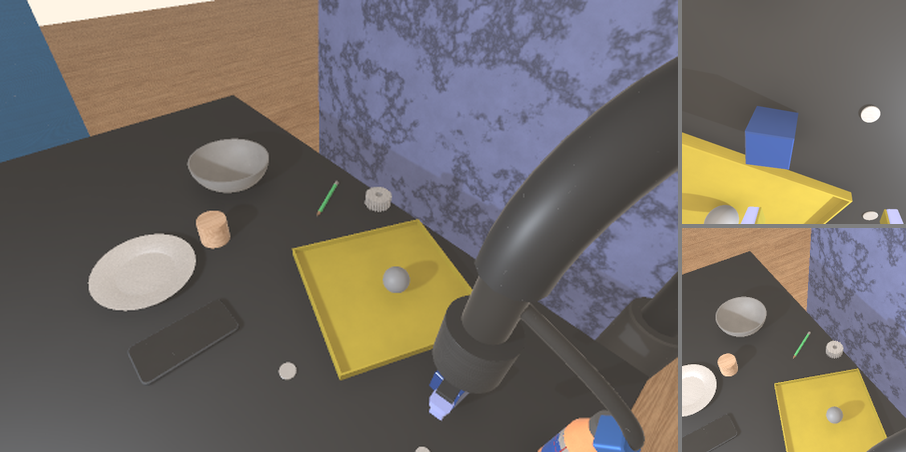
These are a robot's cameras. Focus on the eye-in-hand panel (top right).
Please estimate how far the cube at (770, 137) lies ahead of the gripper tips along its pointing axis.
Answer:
It's 5.5 cm.
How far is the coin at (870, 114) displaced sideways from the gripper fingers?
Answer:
Maybe 4.5 cm right.
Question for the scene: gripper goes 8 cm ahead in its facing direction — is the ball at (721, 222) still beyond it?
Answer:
no
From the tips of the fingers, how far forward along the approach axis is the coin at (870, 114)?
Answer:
Roughly 9.5 cm ahead of the tips.
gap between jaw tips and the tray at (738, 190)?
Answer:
18.1 cm from the fingertips.
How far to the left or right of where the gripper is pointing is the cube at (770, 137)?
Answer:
4.3 cm left or so.
